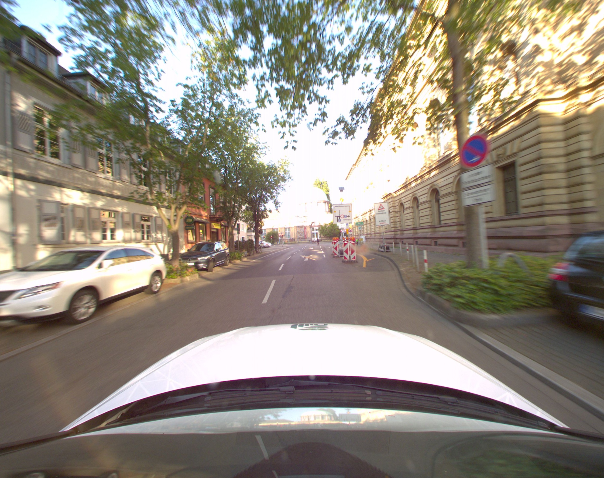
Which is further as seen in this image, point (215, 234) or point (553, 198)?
point (215, 234)

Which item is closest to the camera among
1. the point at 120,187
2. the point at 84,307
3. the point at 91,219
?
the point at 84,307

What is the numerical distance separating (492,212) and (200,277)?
556 inches

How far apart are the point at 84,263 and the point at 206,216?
16707mm

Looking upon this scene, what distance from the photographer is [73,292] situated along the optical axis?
4935mm

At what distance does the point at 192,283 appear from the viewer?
9.38 m

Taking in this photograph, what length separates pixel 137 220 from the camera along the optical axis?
45.5 feet

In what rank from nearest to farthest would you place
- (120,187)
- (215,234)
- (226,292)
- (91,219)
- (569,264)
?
(569,264)
(226,292)
(91,219)
(120,187)
(215,234)

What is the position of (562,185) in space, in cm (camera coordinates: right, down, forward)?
(896, -179, 792)

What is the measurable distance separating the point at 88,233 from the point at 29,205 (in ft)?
8.00

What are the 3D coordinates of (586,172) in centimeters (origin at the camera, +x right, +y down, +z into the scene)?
(922, -211, 743)

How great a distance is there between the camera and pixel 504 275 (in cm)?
407

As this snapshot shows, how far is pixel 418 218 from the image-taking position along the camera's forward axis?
1941cm

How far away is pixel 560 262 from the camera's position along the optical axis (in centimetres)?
327

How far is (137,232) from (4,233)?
19.2ft

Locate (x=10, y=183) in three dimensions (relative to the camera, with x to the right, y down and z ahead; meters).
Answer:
(-10.75, -1.93, 8.21)

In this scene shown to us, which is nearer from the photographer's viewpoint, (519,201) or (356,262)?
(519,201)

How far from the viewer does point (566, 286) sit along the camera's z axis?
308 centimetres

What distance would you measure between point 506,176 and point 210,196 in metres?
23.7

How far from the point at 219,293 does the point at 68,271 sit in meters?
3.45

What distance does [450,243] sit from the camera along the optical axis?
13.8 m

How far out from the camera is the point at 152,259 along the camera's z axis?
7.92 metres

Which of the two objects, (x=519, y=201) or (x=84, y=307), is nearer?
(x=84, y=307)
